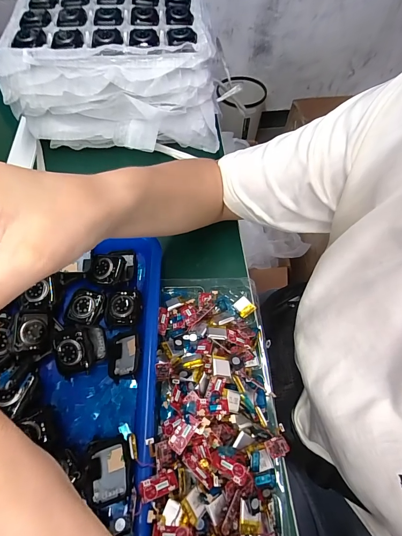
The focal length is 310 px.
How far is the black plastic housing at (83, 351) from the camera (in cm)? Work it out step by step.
Edges: (53, 350), (106, 350)
Real size ≈ 5.1 cm
Size in the image = 106 - 53 = 53 px
Depth = focal length × real size / size in the image = 310 × 5.1 / 53 = 29.8 cm
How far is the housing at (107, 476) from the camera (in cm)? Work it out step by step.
Edges: (107, 439), (107, 505)
Real size ≈ 5.4 cm
Size in the image = 505 - 439 = 66 px
Depth = focal length × real size / size in the image = 310 × 5.4 / 66 = 25.4 cm
